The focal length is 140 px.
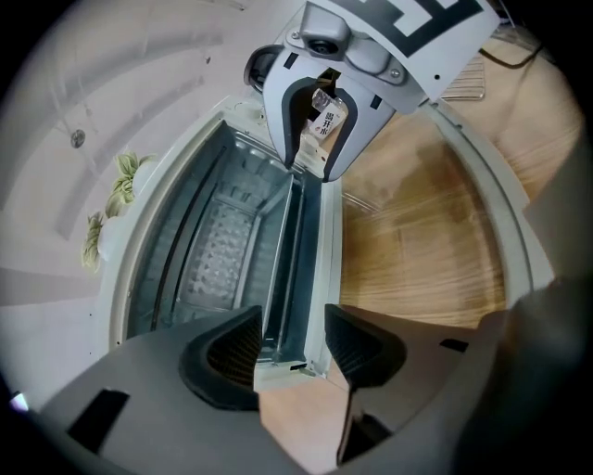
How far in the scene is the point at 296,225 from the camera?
10.41 inches

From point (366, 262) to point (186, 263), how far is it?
361mm

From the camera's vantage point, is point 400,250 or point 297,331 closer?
point 400,250

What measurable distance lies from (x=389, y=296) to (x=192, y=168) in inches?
10.88

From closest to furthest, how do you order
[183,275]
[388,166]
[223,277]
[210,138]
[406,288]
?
[406,288]
[210,138]
[388,166]
[183,275]
[223,277]

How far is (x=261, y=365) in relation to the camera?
0.404 ft

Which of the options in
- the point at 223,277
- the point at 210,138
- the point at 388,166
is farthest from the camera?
the point at 223,277

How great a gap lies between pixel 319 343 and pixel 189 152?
281 millimetres

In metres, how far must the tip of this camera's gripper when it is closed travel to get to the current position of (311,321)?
0.087

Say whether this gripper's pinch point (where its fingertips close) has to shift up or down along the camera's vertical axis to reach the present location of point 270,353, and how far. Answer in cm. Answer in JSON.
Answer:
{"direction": "down", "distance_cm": 10.4}

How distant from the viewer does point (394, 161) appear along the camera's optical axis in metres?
0.169

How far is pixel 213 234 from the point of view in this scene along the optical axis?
33.9cm

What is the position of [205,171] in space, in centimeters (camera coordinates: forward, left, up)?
(18.0, 13.4, 10.3)

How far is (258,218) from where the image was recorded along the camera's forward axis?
400 mm

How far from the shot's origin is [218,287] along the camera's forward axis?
0.315 meters

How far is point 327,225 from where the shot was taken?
0.706ft

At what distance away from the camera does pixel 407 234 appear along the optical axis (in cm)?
13.2

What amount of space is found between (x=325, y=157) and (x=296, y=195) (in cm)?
10.6

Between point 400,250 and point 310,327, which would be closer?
point 400,250

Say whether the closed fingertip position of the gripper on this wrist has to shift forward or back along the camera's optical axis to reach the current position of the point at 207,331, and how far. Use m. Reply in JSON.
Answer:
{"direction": "back", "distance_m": 0.063}

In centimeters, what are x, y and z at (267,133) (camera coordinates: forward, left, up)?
(19.5, 4.3, 17.3)

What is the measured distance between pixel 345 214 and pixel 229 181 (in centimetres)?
26.7

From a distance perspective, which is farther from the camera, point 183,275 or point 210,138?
point 183,275

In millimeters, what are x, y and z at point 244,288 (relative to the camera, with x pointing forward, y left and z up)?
(341, 128, -130)

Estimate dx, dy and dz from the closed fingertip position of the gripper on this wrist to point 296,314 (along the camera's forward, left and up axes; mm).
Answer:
(93, 2, -64)

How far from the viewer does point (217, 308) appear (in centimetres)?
29.9

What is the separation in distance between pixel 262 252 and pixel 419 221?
326mm
